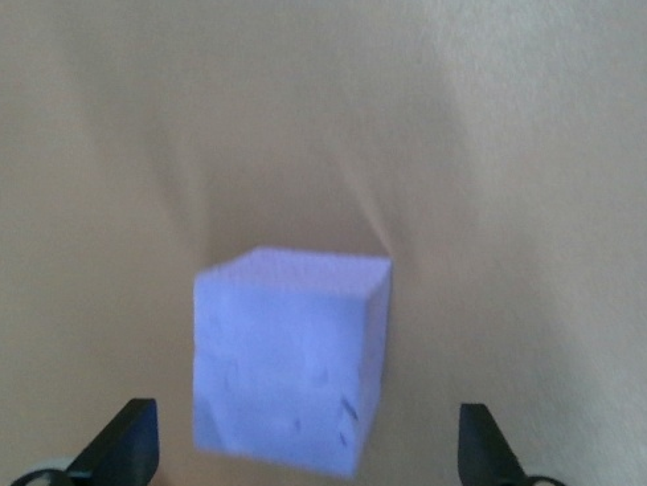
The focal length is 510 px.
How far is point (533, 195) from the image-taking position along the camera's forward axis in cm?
19.4

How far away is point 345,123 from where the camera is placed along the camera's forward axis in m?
0.21

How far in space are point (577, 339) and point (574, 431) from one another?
3.9 cm

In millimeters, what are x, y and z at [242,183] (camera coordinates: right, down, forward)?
(-35, -26, 224)

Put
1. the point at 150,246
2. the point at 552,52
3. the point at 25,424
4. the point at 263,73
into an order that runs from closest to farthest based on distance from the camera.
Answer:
1. the point at 552,52
2. the point at 263,73
3. the point at 150,246
4. the point at 25,424

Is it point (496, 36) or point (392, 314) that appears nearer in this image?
point (496, 36)

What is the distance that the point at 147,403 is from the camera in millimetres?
149

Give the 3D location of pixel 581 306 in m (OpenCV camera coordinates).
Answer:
(0.101, 0.025, 0.197)

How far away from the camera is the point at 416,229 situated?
20.8 cm

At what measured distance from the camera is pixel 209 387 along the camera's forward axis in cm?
17.8

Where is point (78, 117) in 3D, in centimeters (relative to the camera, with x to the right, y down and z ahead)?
(-11.3, -5.8, 23.9)

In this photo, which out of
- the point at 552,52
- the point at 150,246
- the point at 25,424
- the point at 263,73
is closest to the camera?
the point at 552,52

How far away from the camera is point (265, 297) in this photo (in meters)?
0.17

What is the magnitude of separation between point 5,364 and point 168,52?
18.7cm

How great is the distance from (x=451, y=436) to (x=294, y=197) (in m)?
0.12

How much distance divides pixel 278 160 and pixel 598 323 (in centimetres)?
14.5

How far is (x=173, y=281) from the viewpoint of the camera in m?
0.24

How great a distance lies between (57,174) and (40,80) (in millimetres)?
44

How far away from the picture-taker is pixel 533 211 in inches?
7.68

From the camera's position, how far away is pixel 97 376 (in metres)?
0.26

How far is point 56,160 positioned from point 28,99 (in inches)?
1.22

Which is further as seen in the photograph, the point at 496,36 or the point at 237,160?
the point at 237,160

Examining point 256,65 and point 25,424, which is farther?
point 25,424
